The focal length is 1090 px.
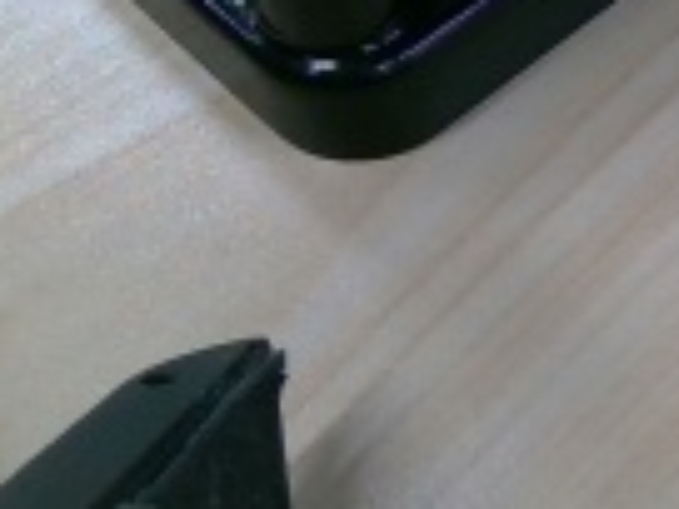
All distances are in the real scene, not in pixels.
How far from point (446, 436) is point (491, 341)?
0.037 ft

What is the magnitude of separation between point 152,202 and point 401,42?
33mm

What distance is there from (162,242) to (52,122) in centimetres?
2.3

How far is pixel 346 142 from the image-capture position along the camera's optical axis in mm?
126

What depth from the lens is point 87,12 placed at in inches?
5.86

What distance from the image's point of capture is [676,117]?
123 mm

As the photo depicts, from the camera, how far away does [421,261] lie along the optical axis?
119 millimetres

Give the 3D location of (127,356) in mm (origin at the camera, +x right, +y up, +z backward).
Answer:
(-21, -11, -121)

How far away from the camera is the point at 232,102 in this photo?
136mm

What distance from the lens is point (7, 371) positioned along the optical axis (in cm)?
12.2

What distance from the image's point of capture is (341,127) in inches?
4.89

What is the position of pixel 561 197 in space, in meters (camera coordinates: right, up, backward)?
(0.025, 0.007, -0.120)

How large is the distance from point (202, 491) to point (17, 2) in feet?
0.302

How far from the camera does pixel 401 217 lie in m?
0.123

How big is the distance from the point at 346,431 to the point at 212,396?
0.029 metres

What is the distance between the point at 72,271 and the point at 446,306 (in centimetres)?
4.1

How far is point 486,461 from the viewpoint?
0.346 ft

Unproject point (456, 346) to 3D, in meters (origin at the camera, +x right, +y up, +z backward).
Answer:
(0.012, -0.010, -0.113)
